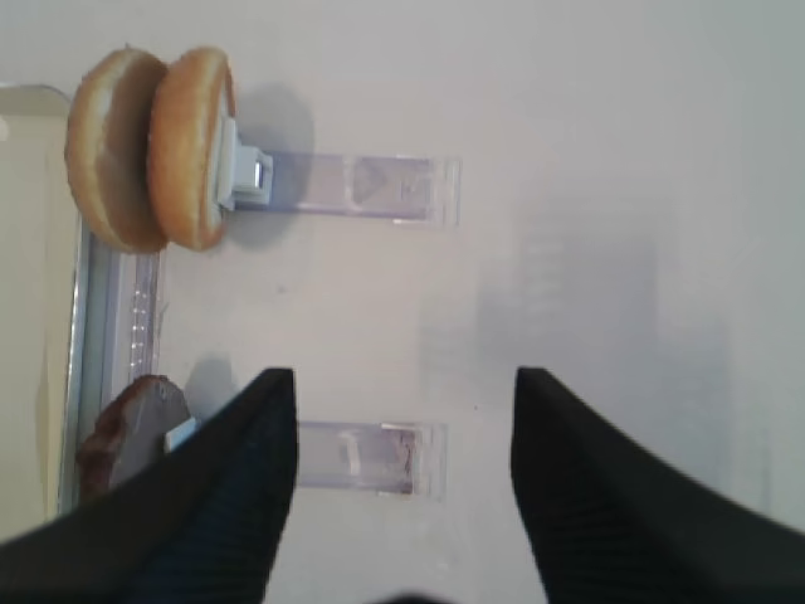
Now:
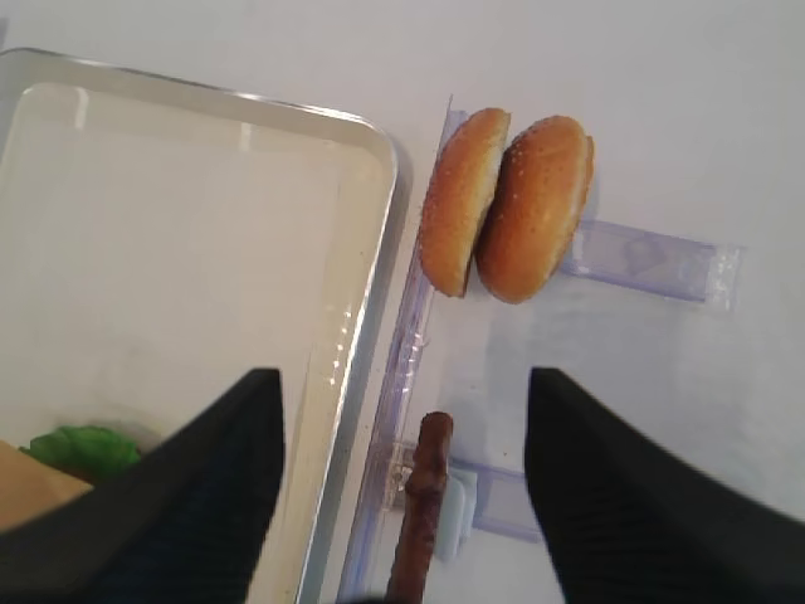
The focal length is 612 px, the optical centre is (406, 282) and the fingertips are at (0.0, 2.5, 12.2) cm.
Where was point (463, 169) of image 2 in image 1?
[79, 117]
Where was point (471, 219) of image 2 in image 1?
[87, 168]
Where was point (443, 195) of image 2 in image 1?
[68, 148]
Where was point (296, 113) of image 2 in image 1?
out of view
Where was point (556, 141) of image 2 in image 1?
[179, 73]
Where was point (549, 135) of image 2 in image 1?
[176, 68]
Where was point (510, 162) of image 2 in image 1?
[151, 103]
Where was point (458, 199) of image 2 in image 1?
[75, 149]
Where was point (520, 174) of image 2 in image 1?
[152, 113]
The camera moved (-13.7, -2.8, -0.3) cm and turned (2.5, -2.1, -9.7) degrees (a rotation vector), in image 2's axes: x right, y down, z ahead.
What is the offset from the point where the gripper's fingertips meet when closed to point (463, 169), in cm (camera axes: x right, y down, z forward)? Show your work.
In image 1: (79, 117)
Lens distortion: small
With the camera's turn undone = (79, 117) rotated by (-2.5, 2.1, 9.7) degrees = (140, 99)
Shift in x = 140 - 463 = -323 px
Pixels from centre = 140 - 406 = -266 px
Depth = (focal length × move right - pixels from centre × move ahead) / shift = (612 × (-13.7) - (-266) × (-0.3)) / (-323) = (-8384.4 - 79.8) / (-323) = -8464.2 / (-323) = 26.2 cm
Right of the camera = (x - centre x) × depth / focal length = (463 - 406) × 26.2 / 612 = 2.4 cm
Down from the camera = (y - centre y) × depth / focal length = (169 - 282) × 26.2 / 612 = -4.8 cm
From the fingertips = (right, down, depth) - fingertips = (2.4, -4.8, 26.2) - (0.0, 2.5, 12.2) = (2.4, -7.3, 14.0) cm
Between the fingers? no
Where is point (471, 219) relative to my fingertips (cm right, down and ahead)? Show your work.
In image 1: (87, 168)
Lens distortion: small
With the camera's turn undone = (87, 168) rotated by (-2.5, 2.1, 9.7) degrees = (138, 148)
Shift in x = 138 - 471 = -333 px
Pixels from centre = 138 - 406 = -268 px
Depth = (focal length × move right - pixels from centre × move ahead) / shift = (612 × (-13.7) - (-268) × (-0.3)) / (-333) = (-8384.4 - 80.4) / (-333) = -8464.8 / (-333) = 25.4 cm
Right of the camera = (x - centre x) × depth / focal length = (471 - 406) × 25.4 / 612 = 2.7 cm
Down from the camera = (y - centre y) × depth / focal length = (219 - 282) × 25.4 / 612 = -2.6 cm
From the fingertips = (right, down, depth) - fingertips = (2.7, -2.6, 25.4) - (0.0, 2.5, 12.2) = (2.7, -5.1, 13.2) cm
Between the fingers? no
